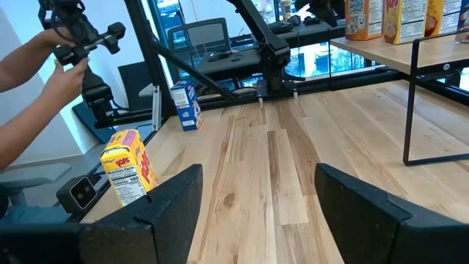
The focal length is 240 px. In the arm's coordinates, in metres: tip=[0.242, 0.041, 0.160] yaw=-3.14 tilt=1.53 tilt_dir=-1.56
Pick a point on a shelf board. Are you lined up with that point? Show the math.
Shelf board: pixel (442, 50)
Spot straight below the gripper: below the image
Error right in the image ≈ 0.281 m
Error up in the image ≈ 0.266 m
Image right, in the arm's axes = (cos(yaw), sin(yaw)) = (cos(-3.14), sin(-3.14)) = (-1.000, -0.002)
Image up, in the arm's axes = (-sin(yaw), cos(yaw)) = (0.002, -1.000)
Move = error right × image right + error up × image up = 0.281 × (-1.000, -0.002) + 0.266 × (0.002, -1.000) = (-0.280, -0.267) m
New position = tip + move = (0.242, 0.041) + (-0.280, -0.267) = (-0.038, -0.226) m
Distance to move = √((-0.280)² + (-0.267)²) = 0.387 m
Lined up (within 0.02 m)? 0.387 ≥ 0.02, so no
